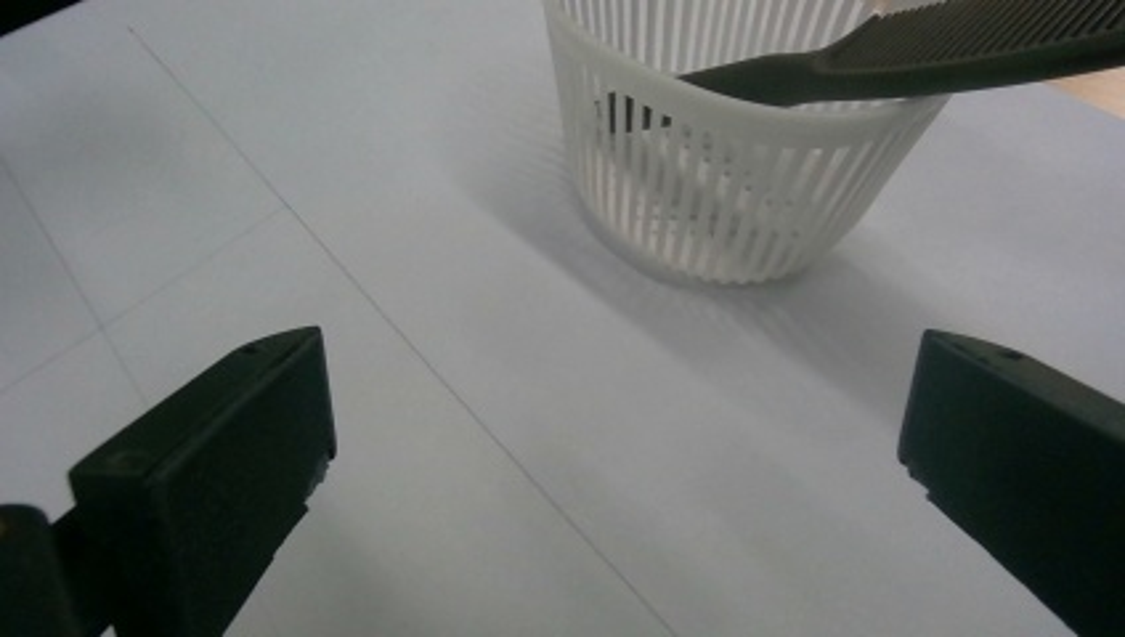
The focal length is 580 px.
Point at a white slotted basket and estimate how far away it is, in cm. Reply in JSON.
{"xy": [728, 192], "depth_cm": 17.9}
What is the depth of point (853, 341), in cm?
21.7
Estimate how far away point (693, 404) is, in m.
0.21
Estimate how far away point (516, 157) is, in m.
0.28
